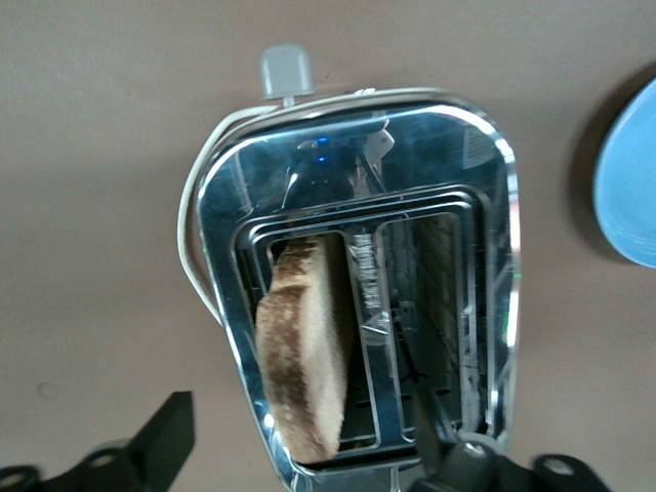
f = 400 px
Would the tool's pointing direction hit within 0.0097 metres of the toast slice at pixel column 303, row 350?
No.

